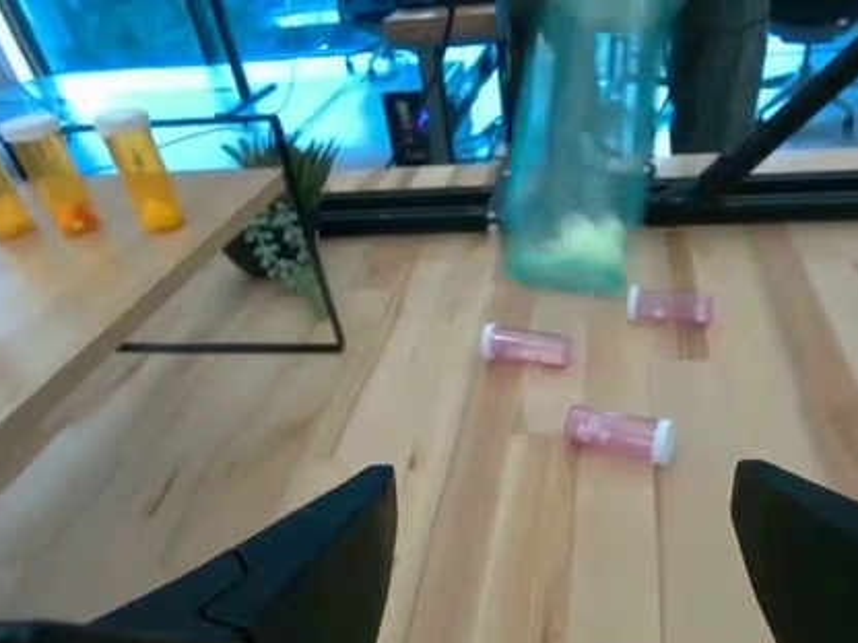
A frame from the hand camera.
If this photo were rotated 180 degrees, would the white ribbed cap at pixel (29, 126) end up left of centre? No.
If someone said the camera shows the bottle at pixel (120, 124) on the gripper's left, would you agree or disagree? Agree.
